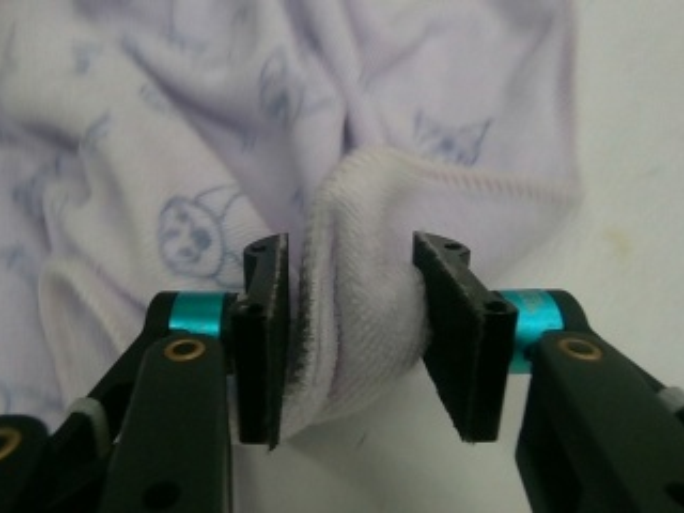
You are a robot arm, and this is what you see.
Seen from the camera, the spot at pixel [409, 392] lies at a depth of 12.8 cm.
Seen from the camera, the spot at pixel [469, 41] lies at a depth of 18.8 cm.
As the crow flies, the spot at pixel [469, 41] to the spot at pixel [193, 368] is 17.5 cm.
